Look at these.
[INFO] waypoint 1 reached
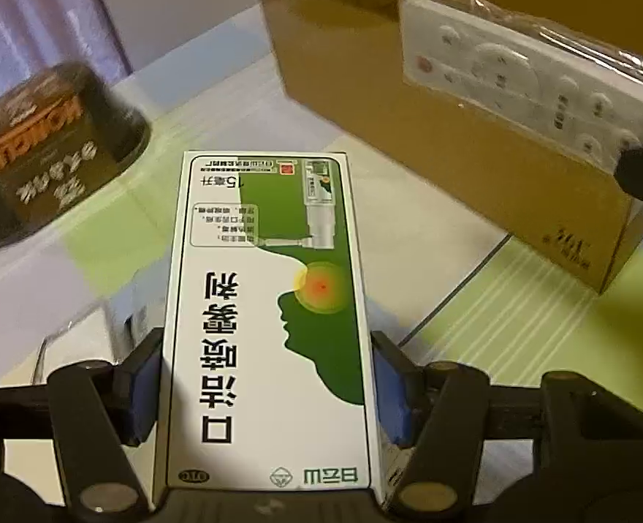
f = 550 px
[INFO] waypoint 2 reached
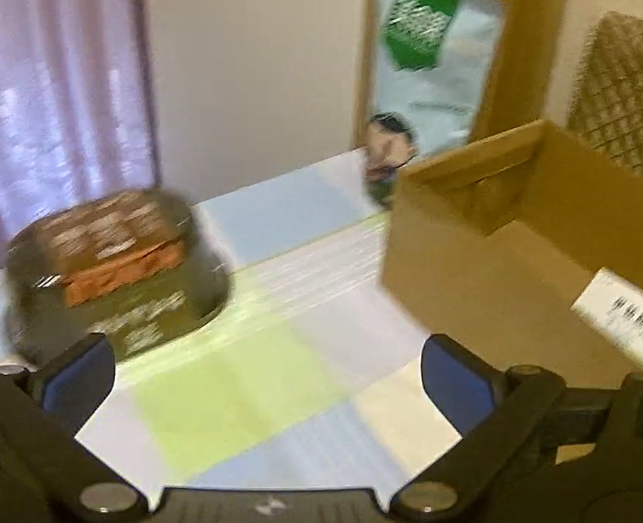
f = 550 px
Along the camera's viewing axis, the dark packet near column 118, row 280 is 385 mm out.
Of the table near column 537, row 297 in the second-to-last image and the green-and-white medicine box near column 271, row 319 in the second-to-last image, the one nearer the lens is the green-and-white medicine box.
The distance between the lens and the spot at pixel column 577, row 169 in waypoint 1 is 265 mm.
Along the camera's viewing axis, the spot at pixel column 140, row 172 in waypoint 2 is 1440 mm out.
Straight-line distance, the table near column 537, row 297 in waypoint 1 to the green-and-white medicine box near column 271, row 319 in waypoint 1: 232 mm.
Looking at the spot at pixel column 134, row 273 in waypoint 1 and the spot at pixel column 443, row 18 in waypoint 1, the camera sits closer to the spot at pixel column 443, row 18 in waypoint 1.
